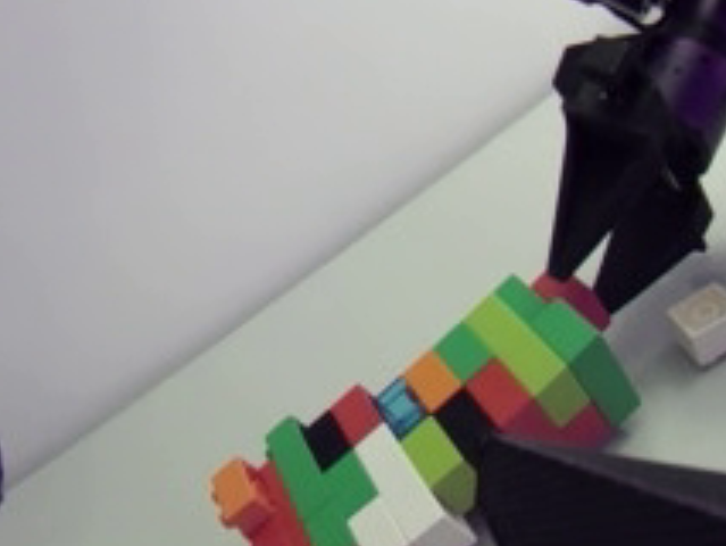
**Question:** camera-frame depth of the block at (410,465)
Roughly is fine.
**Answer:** 13 in from the camera.

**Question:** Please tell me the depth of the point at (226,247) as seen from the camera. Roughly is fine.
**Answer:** 28 in or so.

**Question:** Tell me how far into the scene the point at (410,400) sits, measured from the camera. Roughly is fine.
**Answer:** Approximately 14 in.

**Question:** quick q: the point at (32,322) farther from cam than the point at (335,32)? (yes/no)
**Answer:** No

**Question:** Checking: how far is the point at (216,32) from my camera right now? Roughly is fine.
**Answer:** The depth is 27 in.

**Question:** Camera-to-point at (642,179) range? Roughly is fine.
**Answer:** Estimated at 13 in.

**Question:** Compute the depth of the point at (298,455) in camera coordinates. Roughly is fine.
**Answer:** The point at (298,455) sits about 15 in away.

